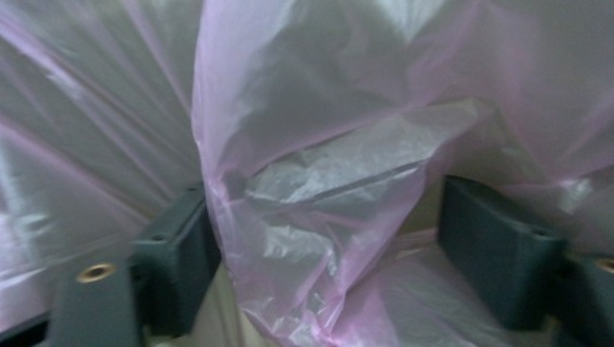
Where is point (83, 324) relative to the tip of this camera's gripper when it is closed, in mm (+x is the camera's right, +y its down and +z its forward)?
(-43, 16, -65)

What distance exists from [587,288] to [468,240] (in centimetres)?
2.8

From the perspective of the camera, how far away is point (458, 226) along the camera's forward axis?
0.087 m

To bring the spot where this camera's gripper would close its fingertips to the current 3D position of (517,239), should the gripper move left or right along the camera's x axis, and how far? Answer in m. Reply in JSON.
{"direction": "right", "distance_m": 0.036}

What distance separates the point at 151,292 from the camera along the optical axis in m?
0.064

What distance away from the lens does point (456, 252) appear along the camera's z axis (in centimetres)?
8.8

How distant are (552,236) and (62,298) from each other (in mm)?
92

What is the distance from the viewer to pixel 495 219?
0.072m

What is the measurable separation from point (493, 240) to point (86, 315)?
8.2cm

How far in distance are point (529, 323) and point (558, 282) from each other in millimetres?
12

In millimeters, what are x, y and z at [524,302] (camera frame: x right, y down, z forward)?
(46, 28, 66)

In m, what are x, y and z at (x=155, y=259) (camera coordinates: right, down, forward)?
(-0.030, 0.017, 0.063)

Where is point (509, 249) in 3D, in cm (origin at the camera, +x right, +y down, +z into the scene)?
(4.4, 1.7, 6.8)

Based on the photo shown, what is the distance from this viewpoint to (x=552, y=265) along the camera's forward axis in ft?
0.208

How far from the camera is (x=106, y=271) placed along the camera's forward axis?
6.1cm

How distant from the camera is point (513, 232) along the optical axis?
67mm

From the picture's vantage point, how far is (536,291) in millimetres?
65

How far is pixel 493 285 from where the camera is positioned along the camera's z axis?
0.074 m
